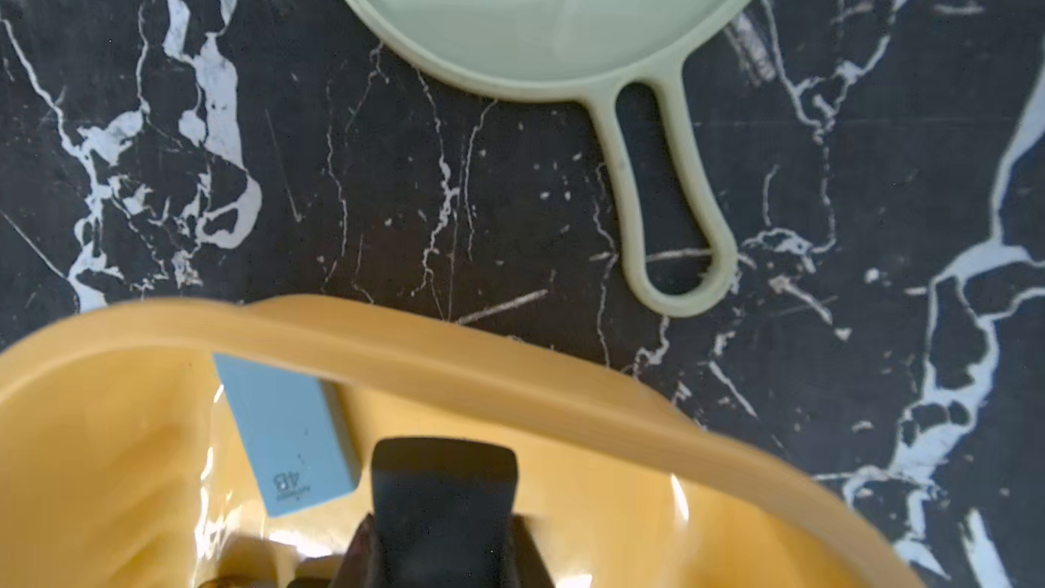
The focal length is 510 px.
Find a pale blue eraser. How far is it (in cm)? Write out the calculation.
Location: (285, 406)
Endpoints: (241, 439), (338, 403)
Apparent span = √((338 − 241)² + (439 − 403)²) = 103 px
Actual span ≈ 2.6 cm
Distance = focal length × actual span ÷ apparent span = 510 × 2.6 ÷ 103 = 12.9 cm
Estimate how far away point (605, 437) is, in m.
0.066
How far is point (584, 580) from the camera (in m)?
0.135
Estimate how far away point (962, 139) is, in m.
0.116
